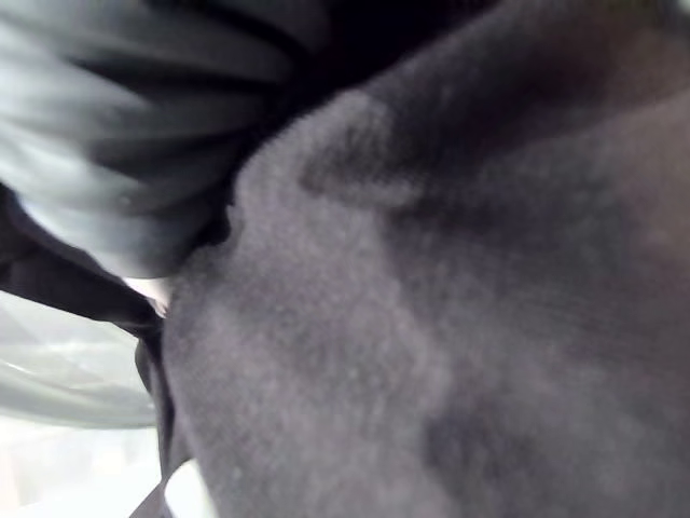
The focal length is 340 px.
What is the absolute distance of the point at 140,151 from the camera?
2.36 inches

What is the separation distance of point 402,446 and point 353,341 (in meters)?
0.023

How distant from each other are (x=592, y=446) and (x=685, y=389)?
0.018 m

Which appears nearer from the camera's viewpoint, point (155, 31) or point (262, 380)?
point (155, 31)

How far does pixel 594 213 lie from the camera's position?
7.2 centimetres

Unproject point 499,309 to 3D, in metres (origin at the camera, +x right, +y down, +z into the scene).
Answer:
(0.035, 0.007, 0.070)

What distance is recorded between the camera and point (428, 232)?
7.6 centimetres

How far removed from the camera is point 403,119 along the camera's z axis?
2.89 inches

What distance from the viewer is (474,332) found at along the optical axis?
0.070m

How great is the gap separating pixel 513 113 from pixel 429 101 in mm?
19

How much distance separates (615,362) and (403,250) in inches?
1.77

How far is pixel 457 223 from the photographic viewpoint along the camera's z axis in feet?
0.247

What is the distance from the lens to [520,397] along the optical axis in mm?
65

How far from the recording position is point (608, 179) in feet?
0.234

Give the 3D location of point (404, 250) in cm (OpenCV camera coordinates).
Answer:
(1.7, -0.5, 7.7)

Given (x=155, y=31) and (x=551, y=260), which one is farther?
(x=551, y=260)

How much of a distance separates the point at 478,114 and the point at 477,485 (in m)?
0.075

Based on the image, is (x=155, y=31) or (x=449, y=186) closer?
(x=155, y=31)

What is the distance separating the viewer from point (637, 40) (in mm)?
68

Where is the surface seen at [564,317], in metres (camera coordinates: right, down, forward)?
(0.048, 0.009, 0.069)

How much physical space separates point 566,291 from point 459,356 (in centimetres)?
2.6
